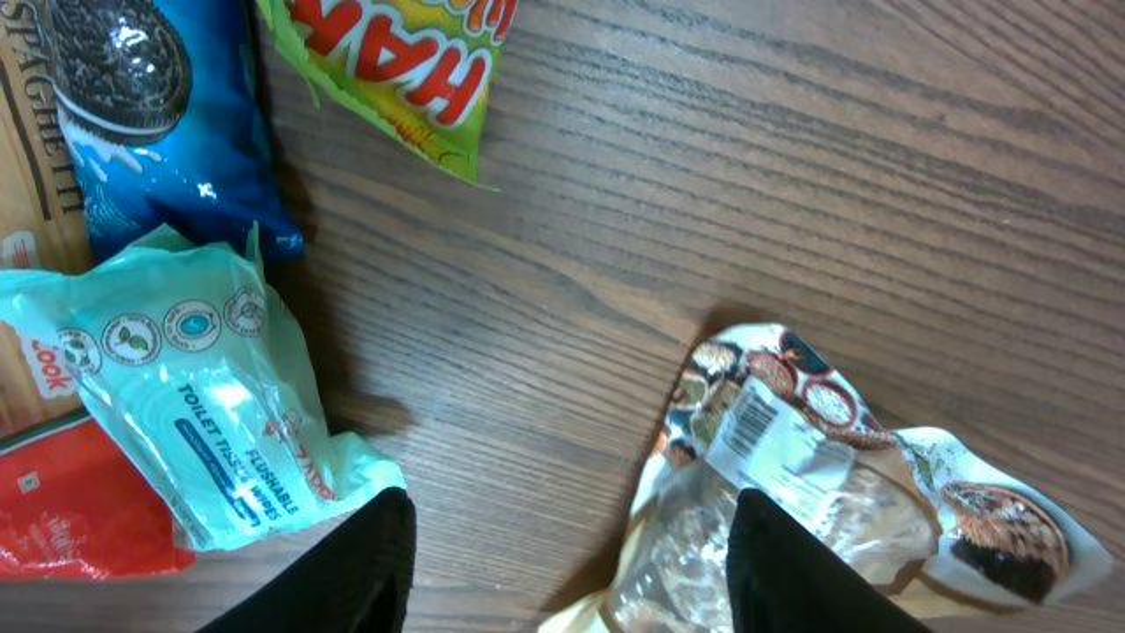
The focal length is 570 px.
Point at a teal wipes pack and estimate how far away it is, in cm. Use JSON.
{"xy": [173, 331], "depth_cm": 15.5}
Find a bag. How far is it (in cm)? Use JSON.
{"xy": [740, 431], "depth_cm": 22.9}
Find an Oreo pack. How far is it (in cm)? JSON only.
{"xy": [162, 123], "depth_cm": 14.4}
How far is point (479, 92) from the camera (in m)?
0.17
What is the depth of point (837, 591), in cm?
6.3
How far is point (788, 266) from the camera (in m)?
0.22
